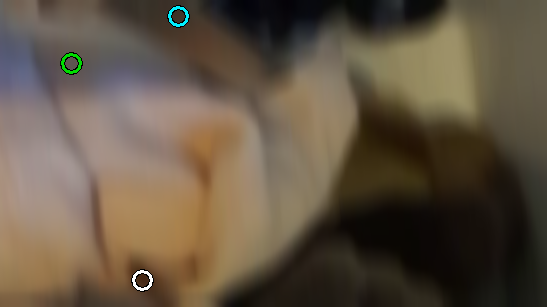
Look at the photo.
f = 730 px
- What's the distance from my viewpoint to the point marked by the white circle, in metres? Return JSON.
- {"answer_m": 0.130}
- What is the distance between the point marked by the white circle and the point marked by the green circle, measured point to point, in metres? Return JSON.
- {"answer_m": 0.041}
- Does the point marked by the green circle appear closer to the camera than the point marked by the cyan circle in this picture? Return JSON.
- {"answer": false}
